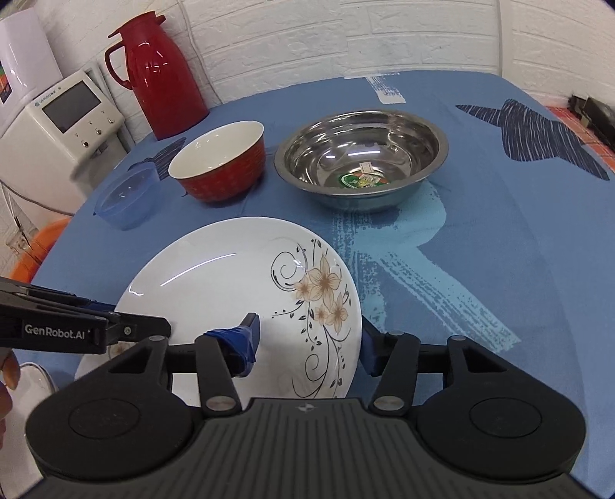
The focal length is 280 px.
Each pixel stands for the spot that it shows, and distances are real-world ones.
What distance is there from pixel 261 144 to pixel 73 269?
0.312 meters

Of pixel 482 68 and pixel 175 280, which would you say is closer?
pixel 175 280

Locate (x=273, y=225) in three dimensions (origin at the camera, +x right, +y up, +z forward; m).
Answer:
(-0.021, 0.016, 0.178)

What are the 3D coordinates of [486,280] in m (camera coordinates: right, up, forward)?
(0.122, -0.020, 0.168)

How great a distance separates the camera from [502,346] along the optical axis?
0.448 feet

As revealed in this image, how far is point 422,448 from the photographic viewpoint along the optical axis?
0.138 feet

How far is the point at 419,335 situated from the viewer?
6.22 inches

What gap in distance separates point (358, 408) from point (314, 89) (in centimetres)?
58.1

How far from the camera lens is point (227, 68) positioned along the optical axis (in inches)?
21.46

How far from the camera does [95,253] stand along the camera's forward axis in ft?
1.012

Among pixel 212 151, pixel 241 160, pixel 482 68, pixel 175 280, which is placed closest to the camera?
pixel 175 280

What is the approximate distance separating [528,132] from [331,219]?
0.999 ft

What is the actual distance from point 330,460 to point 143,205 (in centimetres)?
34.9

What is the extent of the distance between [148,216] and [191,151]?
0.338 ft

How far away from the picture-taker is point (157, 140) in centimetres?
56.1

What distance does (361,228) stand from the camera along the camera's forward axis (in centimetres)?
22.7

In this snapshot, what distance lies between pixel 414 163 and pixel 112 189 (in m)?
0.384

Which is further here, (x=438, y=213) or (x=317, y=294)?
(x=438, y=213)

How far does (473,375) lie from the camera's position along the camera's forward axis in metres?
0.061

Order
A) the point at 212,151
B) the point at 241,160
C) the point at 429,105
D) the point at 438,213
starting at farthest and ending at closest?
the point at 429,105
the point at 212,151
the point at 241,160
the point at 438,213

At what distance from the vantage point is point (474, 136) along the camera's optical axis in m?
0.286

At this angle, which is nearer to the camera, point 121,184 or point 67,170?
point 121,184

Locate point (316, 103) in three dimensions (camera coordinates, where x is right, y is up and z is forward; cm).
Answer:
(1.6, 25.5, 45.0)
